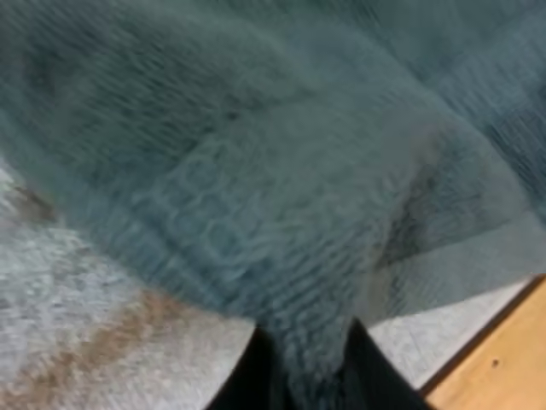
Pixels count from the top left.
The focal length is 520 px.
- Depth estimate for the spot at 47,352, please. Give it in millimeters. A rough figure will do.
= 155
- So is the spot at 159,384 further from the camera than 89 mm, would you say?
= Yes.
- does the spot at 177,383 sit closer to the lens than the spot at 31,324 does
= No.
- What distance separates the spot at 53,354 from the camera, in millimeters? A rough figure will do.
= 156
- Is the spot at 77,274 more distant from the camera than 70 mm?
= Yes.
